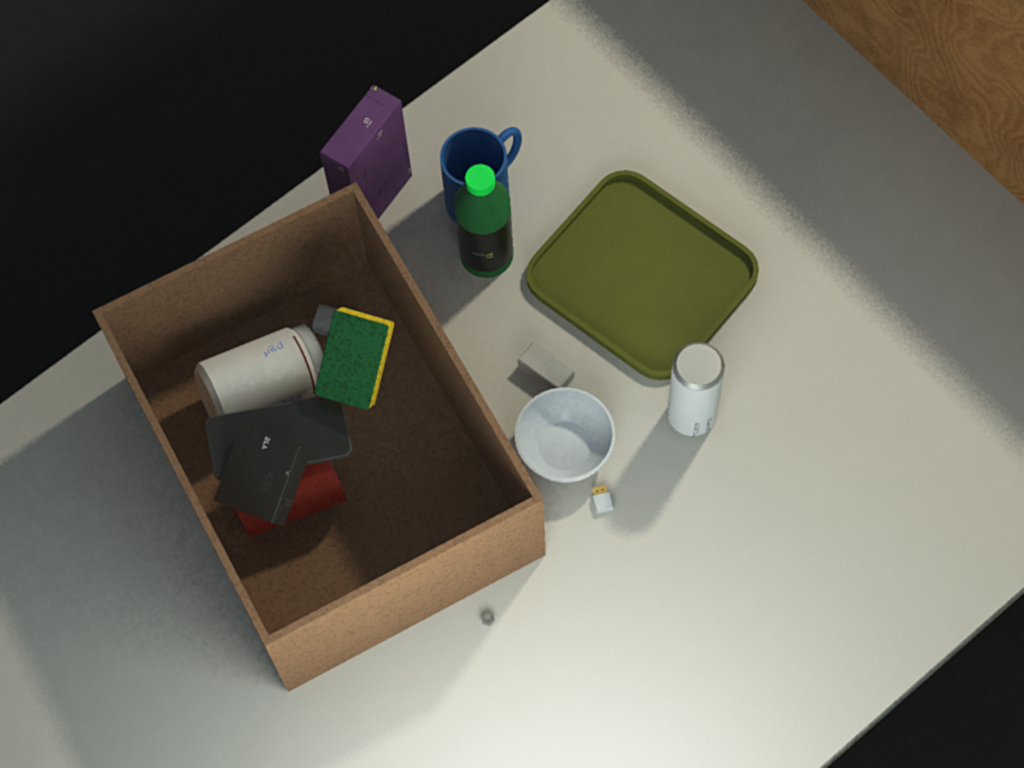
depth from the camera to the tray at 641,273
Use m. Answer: 2.27
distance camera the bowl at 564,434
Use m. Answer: 2.19
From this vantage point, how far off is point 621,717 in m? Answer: 2.07
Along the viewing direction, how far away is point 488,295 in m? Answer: 2.26
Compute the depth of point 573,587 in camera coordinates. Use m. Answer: 2.13
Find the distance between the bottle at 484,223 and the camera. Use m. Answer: 2.16
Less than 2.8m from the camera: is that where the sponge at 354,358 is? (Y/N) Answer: Y
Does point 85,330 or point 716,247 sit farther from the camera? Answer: point 85,330
